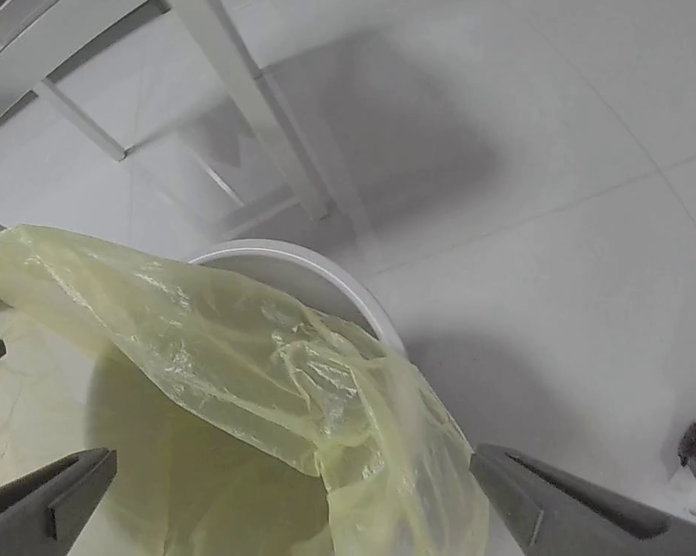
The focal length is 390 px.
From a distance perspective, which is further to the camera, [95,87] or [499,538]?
[95,87]

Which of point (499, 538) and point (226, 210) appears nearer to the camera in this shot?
point (499, 538)

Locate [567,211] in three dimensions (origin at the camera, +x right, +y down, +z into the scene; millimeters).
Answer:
(273, -79, 449)

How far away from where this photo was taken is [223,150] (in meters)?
0.629

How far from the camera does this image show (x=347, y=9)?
702mm

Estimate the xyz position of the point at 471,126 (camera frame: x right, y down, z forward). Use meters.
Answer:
(0.180, -0.213, 0.525)

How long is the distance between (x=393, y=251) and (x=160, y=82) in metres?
0.718

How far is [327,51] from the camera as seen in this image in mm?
659

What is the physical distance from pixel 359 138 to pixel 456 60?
0.716 feet

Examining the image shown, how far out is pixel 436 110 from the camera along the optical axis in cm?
54.9

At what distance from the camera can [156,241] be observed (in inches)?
23.16

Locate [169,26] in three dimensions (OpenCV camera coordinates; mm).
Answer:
(-486, -716, 891)

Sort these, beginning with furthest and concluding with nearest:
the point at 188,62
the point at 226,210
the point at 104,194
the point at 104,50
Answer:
1. the point at 104,50
2. the point at 188,62
3. the point at 104,194
4. the point at 226,210

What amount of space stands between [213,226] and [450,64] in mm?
463

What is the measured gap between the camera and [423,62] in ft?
1.942

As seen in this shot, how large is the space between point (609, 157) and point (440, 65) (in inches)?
11.67

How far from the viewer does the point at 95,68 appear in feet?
3.064

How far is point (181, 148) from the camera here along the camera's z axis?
66.3cm

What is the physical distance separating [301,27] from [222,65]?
546mm

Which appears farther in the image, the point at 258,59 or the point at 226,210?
the point at 258,59

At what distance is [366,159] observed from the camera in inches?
21.48

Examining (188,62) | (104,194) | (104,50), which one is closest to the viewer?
(104,194)

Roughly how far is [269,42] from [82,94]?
63.1cm
